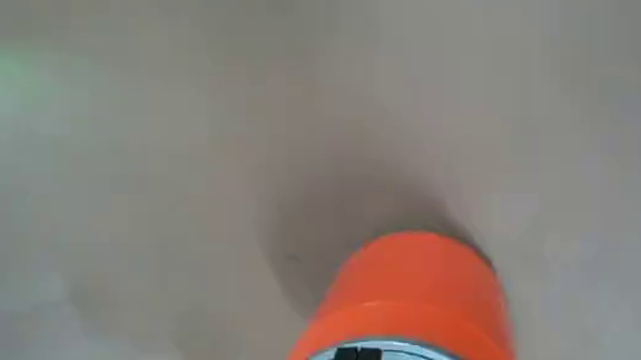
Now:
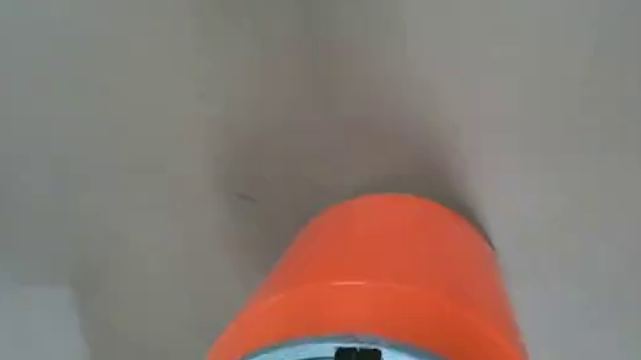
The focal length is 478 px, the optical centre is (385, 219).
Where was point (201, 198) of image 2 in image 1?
[255, 260]
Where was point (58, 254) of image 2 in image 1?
[160, 319]
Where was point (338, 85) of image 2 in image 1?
[338, 160]
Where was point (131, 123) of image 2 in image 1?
[197, 215]
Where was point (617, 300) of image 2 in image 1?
[591, 283]
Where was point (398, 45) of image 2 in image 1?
[376, 123]
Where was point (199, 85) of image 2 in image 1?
[240, 179]
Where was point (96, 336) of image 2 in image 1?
out of view
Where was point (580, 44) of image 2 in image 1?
[510, 95]
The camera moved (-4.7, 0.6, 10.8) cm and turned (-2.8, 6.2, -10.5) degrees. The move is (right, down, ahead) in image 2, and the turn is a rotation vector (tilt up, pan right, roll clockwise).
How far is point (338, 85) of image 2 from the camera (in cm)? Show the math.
In image 1: (338, 160)
Lens distortion: small
Without the rotation = (338, 160) rotated by (2.8, -6.2, 10.5) degrees = (299, 123)
Disparity in x = 299 − 338 = -39 px
Pixels from centre = 299 − 385 = -86 px
Depth = (focal length × move right − pixels from centre × move ahead) ÷ disparity = (478 × (-4.7) − (-86) × 10.8) ÷ (-39) = (-2246.6 − (-928.8)) ÷ (-39) = -1317.8 ÷ (-39) = 33.8 cm
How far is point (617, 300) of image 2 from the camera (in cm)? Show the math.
In image 1: (591, 283)
Lens distortion: small
Without the rotation = (591, 283) rotated by (2.8, -6.2, 10.5) degrees = (519, 288)
Disparity in x = 519 − 617 = -98 px
Pixels from centre = 519 − 385 = 134 px
Depth = (focal length × move right − pixels from centre × move ahead) ÷ disparity = (478 × (-4.7) − 134 × 10.8) ÷ (-98) = (-2246.6 − 1447.2) ÷ (-98) = -3693.8 ÷ (-98) = 37.7 cm
